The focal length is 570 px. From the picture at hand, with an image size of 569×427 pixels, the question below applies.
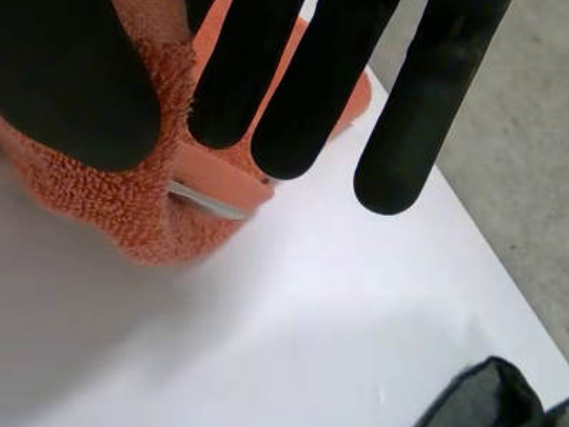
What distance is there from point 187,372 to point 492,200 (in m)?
0.484

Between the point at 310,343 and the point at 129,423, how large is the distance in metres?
0.107

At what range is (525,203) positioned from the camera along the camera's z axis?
1.923 feet

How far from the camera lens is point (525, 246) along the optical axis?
594 millimetres

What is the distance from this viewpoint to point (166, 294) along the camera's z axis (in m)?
0.194

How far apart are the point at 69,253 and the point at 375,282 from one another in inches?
7.78

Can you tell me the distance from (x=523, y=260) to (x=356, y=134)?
0.863ft

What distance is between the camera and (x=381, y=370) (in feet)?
0.930

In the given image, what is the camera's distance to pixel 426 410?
298mm

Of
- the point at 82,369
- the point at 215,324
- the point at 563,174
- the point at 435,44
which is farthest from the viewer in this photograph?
the point at 563,174

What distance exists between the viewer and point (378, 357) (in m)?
0.287

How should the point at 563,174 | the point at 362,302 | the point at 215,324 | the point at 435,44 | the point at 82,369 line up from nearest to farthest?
the point at 435,44 < the point at 82,369 < the point at 215,324 < the point at 362,302 < the point at 563,174

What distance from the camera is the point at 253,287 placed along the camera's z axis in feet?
0.776

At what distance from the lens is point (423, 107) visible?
0.119m

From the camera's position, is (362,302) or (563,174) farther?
(563,174)

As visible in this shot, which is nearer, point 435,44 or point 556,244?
point 435,44

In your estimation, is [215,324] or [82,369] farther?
[215,324]

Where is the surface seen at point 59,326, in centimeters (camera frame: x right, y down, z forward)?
(-6.4, 3.2, 15.4)

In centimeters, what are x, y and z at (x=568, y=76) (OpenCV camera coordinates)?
(25.9, -12.7, 54.8)

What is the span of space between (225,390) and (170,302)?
35 mm

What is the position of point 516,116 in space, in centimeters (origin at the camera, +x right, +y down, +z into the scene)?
(22.3, -9.5, 57.4)

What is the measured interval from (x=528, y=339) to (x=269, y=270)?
1.125ft

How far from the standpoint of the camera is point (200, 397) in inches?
7.24
